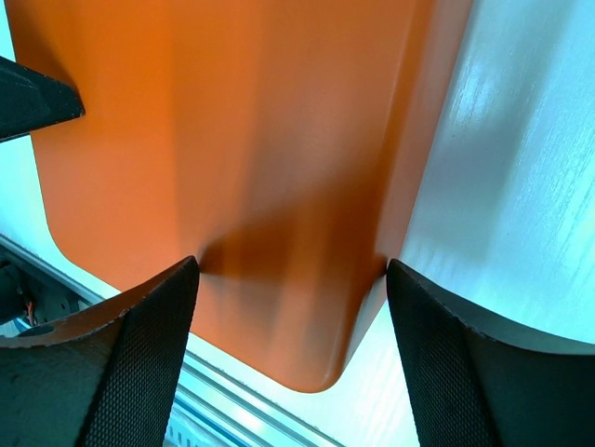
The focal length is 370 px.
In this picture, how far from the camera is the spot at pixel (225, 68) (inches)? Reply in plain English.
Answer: Relative to the camera, the spot at pixel (225, 68) sits at a depth of 4.5 inches.
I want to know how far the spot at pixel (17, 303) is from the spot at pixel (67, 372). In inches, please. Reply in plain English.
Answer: Straight-line distance, the spot at pixel (17, 303) to the spot at pixel (67, 372): 16.2 inches.
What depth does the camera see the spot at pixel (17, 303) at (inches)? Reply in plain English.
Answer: In camera coordinates, the spot at pixel (17, 303) has a depth of 15.0 inches.
